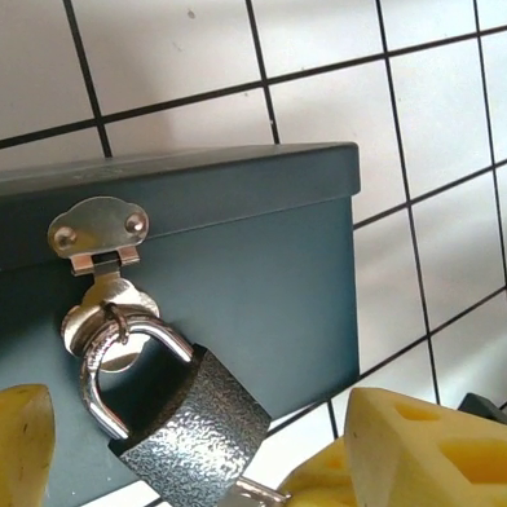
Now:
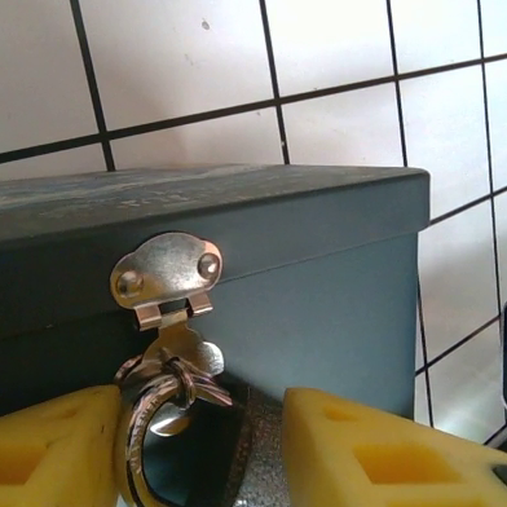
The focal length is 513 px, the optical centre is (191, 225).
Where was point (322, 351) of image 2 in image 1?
[267, 292]
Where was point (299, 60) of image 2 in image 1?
[286, 41]
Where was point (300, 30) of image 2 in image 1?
[285, 14]
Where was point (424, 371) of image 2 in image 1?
[427, 339]
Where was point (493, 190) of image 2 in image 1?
[495, 162]
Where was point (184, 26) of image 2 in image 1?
[171, 16]
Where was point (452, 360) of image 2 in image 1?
[454, 329]
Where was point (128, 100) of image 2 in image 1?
[120, 87]
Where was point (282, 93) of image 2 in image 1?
[269, 75]
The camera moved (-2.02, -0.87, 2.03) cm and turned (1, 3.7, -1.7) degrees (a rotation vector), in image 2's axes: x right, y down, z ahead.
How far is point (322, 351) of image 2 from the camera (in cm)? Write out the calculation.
Match in image 1: (267, 292)
Lens distortion: small
Without the rotation = (267, 292) rotated by (-1, -3.7, 1.7) degrees = (231, 302)
Disparity in x = 231 - 322 = -91 px
Pixels from centre = 231 - 191 = 40 px
Depth = (focal length * move right - pixels from centre * move ahead) / disparity = (513 * (-2.02) - 40 * 2.03) / (-91) = (-1036.26 - 81.2) / (-91) = -1117.46 / (-91) = 12.3 cm
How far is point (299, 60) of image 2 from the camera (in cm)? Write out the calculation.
Match in image 1: (286, 41)
Lens distortion: small
Without the rotation = (286, 41) rotated by (-1, -3.7, 1.7) degrees = (257, 55)
Disparity in x = 257 - 299 = -42 px
Pixels from centre = 257 - 191 = 66 px
Depth = (focal length * move right - pixels from centre * move ahead) / disparity = (513 * (-2.02) - 66 * 2.03) / (-42) = (-1036.26 - 133.98) / (-42) = -1170.24 / (-42) = 27.9 cm
